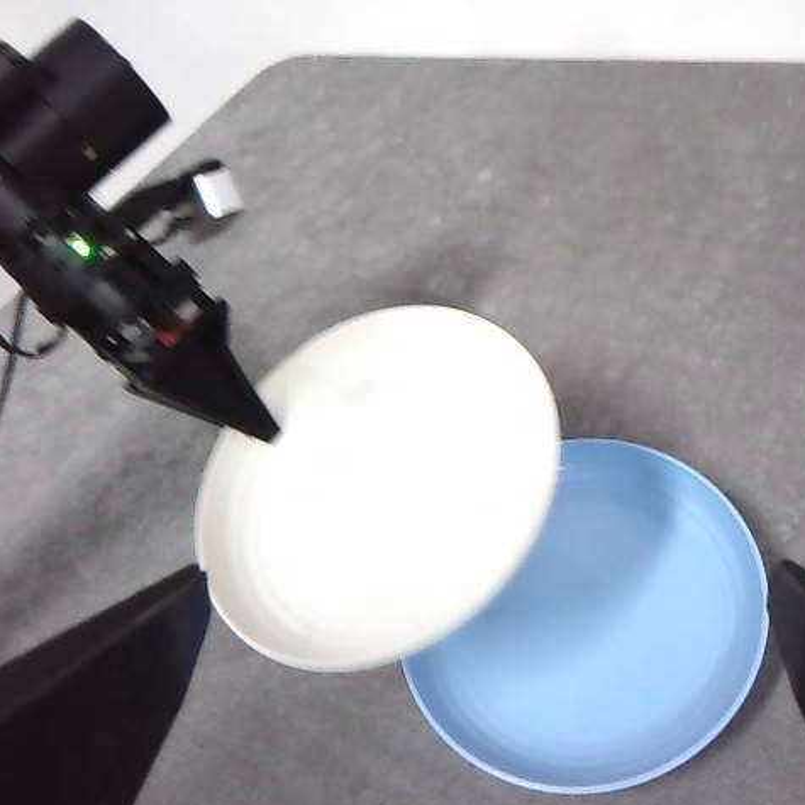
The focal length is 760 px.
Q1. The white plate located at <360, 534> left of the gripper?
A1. yes

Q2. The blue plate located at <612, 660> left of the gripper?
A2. no

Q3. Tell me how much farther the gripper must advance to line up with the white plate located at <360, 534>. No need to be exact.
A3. Around 24 centimeters forward.

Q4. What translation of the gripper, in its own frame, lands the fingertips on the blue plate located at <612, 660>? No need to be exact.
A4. In the end effector's own frame, reaching the blue plate located at <612, 660> takes a move of 7 centimeters right, 20 centimeters down and 23 centimeters forward.

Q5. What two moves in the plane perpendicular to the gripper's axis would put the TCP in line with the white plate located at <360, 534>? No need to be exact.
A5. It's 7 centimeters left and 13 centimeters down in the gripper's frame.

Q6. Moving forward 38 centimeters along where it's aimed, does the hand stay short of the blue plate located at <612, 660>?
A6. no

